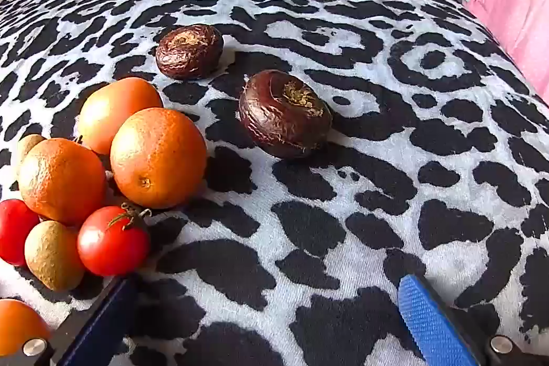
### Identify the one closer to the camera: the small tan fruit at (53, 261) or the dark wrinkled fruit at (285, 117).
the small tan fruit

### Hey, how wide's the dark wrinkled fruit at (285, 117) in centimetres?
4.1cm

